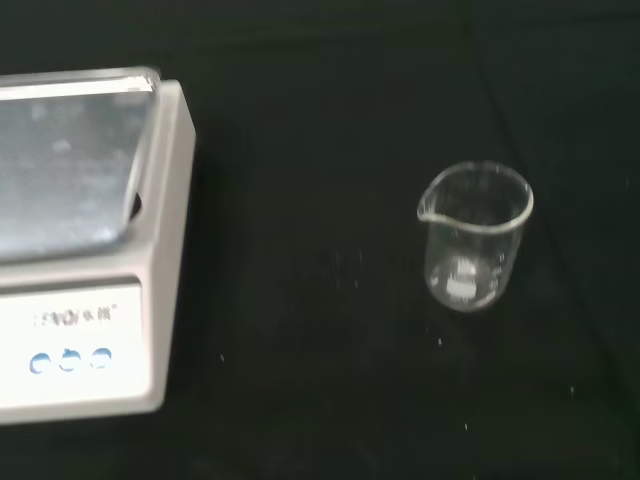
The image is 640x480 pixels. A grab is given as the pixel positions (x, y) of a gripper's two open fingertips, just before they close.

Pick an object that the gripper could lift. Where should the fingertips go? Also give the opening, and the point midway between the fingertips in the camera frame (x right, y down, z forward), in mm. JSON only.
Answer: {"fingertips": [[400, 213], [542, 239]], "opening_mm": 80, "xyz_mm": [83, -8, 348]}

